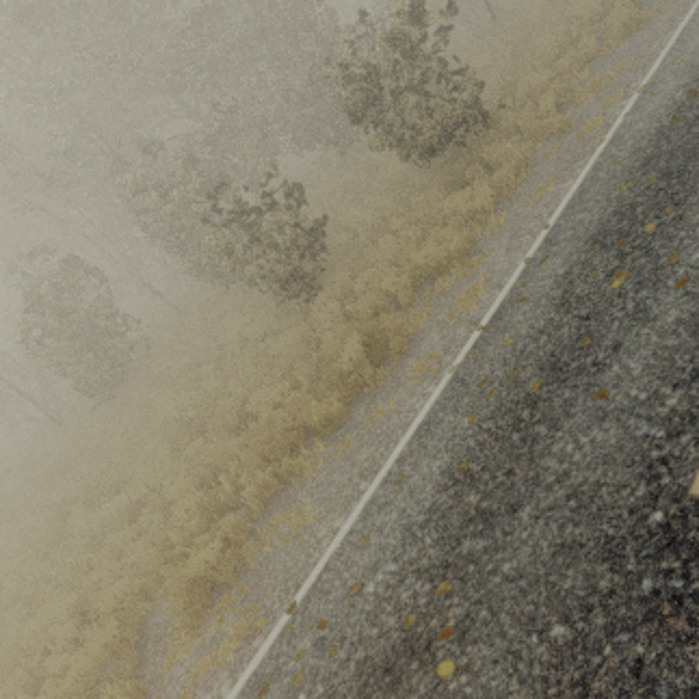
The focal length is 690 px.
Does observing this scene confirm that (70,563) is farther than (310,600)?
Yes

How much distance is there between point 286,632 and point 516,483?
264 centimetres

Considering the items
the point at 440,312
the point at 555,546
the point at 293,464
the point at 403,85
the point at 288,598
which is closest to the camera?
the point at 555,546

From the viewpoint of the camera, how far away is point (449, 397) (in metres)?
7.65

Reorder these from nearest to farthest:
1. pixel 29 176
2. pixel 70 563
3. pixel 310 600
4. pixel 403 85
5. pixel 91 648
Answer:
pixel 310 600
pixel 91 648
pixel 70 563
pixel 403 85
pixel 29 176

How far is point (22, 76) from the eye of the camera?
22.6 m

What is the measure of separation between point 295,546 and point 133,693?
2435 mm

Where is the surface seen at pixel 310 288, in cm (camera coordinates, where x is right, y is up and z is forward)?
(-82, 122, 1416)

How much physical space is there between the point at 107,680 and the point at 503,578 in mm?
5861

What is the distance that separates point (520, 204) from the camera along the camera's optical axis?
10876mm

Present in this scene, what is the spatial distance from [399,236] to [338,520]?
735 cm

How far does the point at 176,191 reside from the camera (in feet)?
61.2

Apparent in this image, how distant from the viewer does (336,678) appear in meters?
5.48

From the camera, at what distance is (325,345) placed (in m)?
11.0

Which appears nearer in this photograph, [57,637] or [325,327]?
[57,637]

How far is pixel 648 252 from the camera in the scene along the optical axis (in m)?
6.90

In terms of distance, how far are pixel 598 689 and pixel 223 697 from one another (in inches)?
160

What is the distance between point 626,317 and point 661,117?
416cm

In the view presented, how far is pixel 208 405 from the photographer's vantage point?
13.6 metres

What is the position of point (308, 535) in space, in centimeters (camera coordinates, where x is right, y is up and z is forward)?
(-48, -214, 789)

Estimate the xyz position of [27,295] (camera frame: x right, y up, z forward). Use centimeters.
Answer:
(-1044, 172, 2217)

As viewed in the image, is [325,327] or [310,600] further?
[325,327]

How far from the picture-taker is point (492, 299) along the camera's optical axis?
29.7 ft
